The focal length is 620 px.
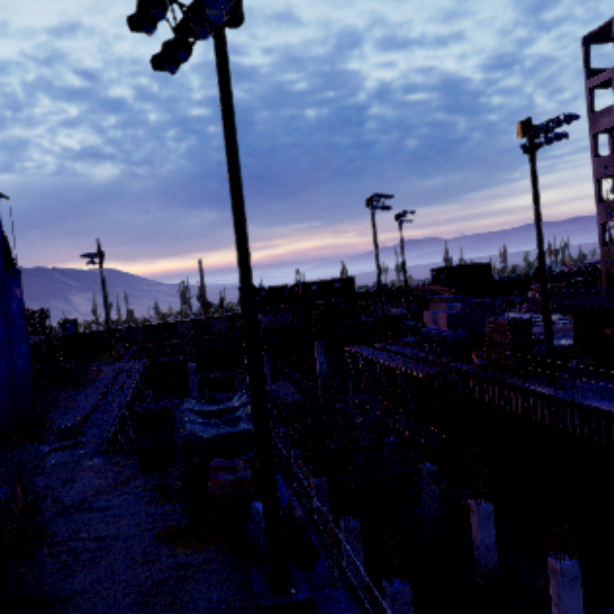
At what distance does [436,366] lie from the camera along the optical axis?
38.0 metres

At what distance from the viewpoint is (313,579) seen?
39.9 feet

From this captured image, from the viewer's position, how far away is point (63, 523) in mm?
16002

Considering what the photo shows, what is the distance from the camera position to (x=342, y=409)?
142ft

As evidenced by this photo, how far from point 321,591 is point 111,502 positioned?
311 inches

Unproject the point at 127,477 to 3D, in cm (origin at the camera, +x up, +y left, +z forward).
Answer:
(-564, 604, 1985)

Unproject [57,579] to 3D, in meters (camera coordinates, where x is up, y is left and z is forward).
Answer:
(-5.87, 5.40, 12.63)

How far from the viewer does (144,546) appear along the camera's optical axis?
1421cm

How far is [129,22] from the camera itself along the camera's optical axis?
38.6 ft

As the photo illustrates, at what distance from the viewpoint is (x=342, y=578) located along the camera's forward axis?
12277mm

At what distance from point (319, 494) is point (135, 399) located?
32.9 m

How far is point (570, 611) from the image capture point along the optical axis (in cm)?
1931

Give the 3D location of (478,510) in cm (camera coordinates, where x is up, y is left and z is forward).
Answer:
(-751, -608, 2411)

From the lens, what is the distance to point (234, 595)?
37.5ft
